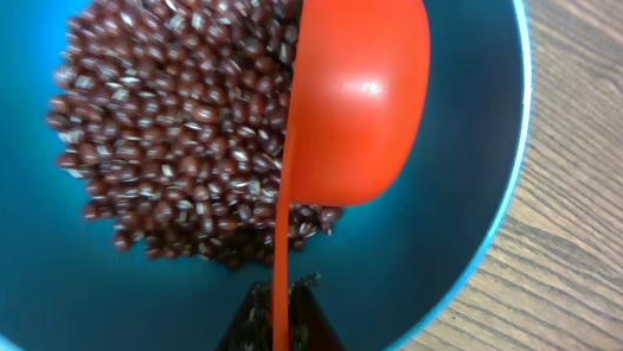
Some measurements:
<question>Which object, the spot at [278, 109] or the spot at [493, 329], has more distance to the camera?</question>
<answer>the spot at [493, 329]</answer>
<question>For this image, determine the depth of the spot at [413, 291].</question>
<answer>116 millimetres</answer>
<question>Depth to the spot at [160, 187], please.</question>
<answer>139 millimetres</answer>
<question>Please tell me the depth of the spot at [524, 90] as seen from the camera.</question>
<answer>97 millimetres</answer>
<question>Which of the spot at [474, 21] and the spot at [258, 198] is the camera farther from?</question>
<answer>the spot at [258, 198]</answer>
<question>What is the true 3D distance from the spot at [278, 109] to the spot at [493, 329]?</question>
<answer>188 millimetres</answer>
